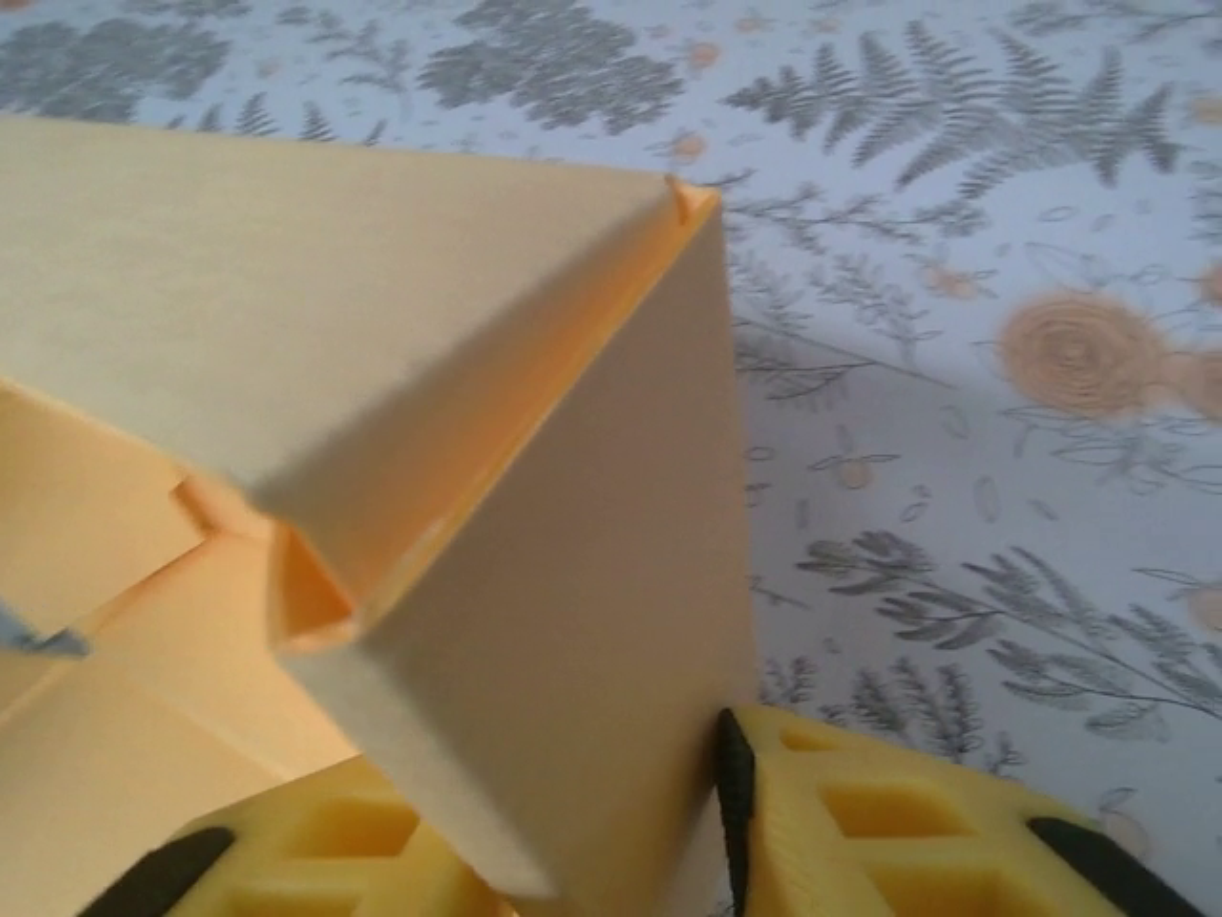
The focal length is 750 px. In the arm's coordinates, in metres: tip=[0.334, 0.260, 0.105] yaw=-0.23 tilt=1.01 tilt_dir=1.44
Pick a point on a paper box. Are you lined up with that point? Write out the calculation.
Paper box: at (375, 419)
Spot straight below the gripper: (626, 742)
Gap right in the picture ≈ -0.007 m
Gap up in the picture ≈ 0.009 m
Picture right, in the arm's axes = (cos(yaw), sin(yaw)) = (cos(-0.23), sin(-0.23)) = (0.974, -0.228)
Picture up, in the arm's axes = (-sin(yaw), cos(yaw)) = (0.228, 0.974)
Move = gap right × picture right + gap up × picture up = -0.007 × (0.974, -0.228) + 0.009 × (0.228, 0.974) = (-0.005, 0.010) m
New position = tip + move = (0.334, 0.260) + (-0.005, 0.010) = (0.329, 0.270) m
Distance to move = √((-0.005)² + 0.010²) = 0.011 m
Lined up (within 0.02 m)? 0.011 < 0.02, so yes
